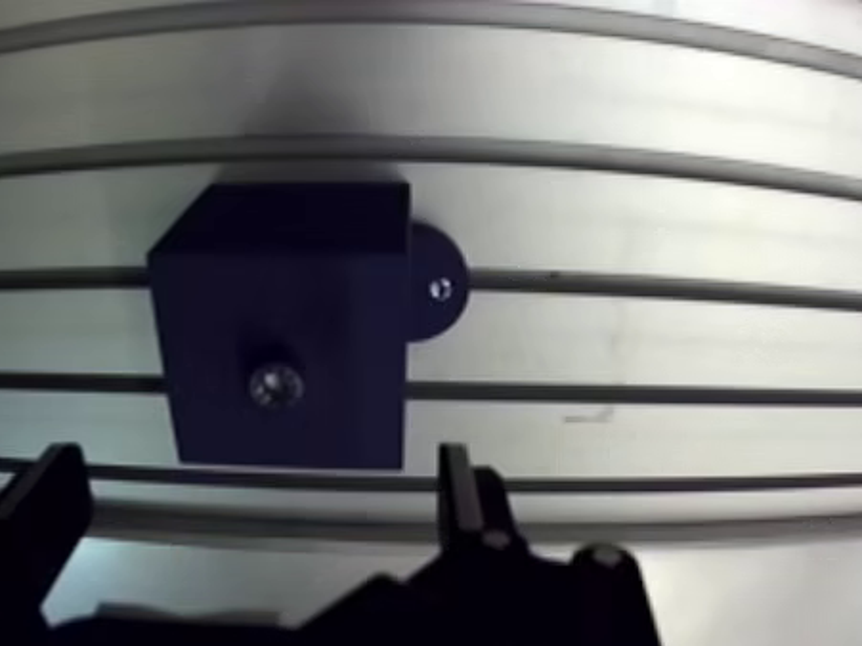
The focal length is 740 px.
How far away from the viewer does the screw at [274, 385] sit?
roughly 21.2 cm
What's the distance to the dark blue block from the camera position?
roughly 20.1 cm
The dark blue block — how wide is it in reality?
roughly 7.4 cm
